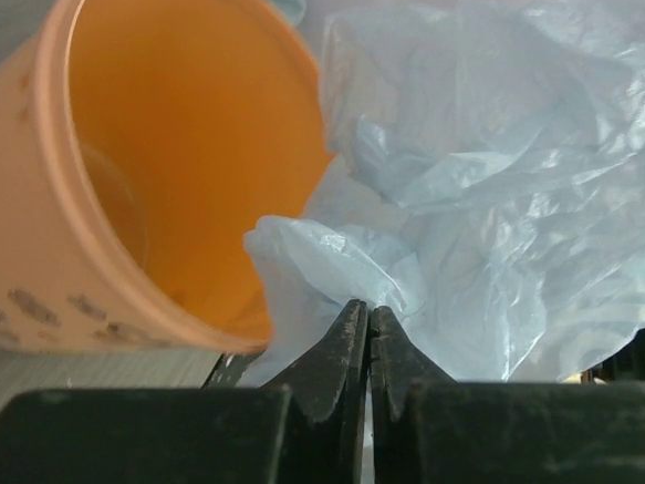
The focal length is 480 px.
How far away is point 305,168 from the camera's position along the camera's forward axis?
16.09 inches

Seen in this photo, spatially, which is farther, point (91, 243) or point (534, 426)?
point (91, 243)

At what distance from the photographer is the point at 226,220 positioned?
0.446m

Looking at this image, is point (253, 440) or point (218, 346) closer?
point (253, 440)

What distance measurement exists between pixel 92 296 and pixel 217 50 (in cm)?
21.2

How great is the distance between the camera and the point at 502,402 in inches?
1.26

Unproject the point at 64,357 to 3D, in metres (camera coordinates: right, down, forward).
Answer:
(-0.218, 0.098, 0.429)

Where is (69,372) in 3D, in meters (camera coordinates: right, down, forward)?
(-0.215, 0.112, 0.430)

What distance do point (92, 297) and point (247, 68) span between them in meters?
0.218

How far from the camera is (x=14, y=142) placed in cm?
23.3

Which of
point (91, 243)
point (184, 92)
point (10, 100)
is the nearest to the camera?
point (91, 243)

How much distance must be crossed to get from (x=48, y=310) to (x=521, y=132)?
264 millimetres

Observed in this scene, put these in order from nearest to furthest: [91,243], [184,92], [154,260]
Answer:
[91,243] < [184,92] < [154,260]

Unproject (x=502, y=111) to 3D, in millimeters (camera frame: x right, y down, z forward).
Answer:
(69, -50, 177)

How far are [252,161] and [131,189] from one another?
151 millimetres

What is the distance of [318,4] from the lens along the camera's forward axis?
0.756 m

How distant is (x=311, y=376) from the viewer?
0.277ft

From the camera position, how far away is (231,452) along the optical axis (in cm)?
3.2

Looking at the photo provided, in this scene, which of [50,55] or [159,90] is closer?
[50,55]

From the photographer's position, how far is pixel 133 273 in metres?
0.221

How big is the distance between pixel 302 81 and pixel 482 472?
380mm

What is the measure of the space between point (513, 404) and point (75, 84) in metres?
0.432

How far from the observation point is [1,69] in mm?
268
